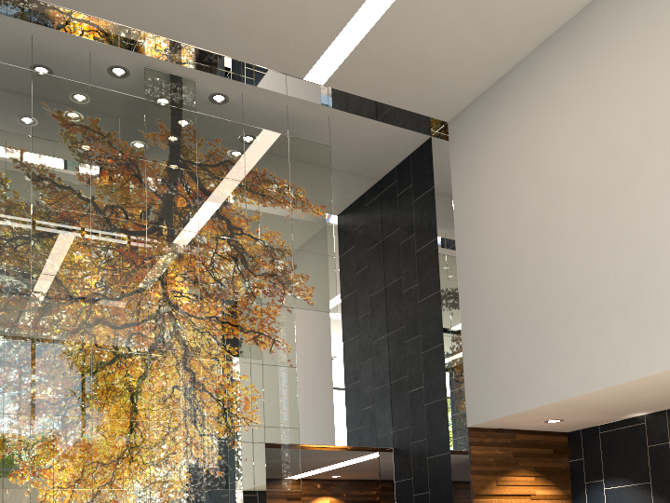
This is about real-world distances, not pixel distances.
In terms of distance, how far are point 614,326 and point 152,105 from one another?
439cm

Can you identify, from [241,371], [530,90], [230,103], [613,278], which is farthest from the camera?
[230,103]

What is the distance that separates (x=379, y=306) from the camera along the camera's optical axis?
30.2 feet

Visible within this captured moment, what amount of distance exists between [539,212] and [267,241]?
8.08 ft

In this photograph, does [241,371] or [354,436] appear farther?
[354,436]

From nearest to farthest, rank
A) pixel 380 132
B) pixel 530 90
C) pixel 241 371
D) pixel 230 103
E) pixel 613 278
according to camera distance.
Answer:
pixel 613 278, pixel 241 371, pixel 530 90, pixel 230 103, pixel 380 132

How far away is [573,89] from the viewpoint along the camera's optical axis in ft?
23.2

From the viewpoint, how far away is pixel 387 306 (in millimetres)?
9219

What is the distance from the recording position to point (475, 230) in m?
7.96

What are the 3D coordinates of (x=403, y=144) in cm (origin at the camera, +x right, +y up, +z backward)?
(74, 109, -910)

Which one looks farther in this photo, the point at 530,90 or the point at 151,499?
the point at 530,90

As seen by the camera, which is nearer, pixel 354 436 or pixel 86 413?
pixel 86 413

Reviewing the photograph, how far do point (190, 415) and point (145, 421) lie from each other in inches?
15.0

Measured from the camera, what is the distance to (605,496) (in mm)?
7449

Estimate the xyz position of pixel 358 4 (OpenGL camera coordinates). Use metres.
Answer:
(0.20, 1.89, -7.09)

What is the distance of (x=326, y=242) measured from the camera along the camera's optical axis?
26.3 ft

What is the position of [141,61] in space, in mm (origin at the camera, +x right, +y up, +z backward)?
(-1655, 1564, -7726)

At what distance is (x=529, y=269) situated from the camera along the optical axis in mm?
7155

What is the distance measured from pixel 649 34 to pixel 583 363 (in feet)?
8.04

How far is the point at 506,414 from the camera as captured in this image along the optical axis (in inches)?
278

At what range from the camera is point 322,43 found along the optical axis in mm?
7533

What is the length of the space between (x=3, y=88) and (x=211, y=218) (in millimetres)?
2246

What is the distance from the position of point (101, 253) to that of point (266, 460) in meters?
2.18
